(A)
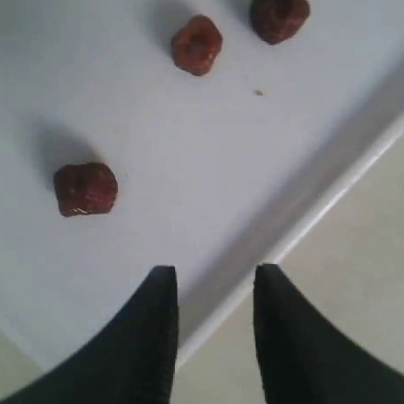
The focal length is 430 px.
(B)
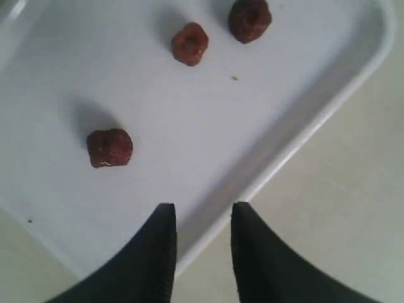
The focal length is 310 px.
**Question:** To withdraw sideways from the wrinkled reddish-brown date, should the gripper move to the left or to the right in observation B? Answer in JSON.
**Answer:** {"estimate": "right"}

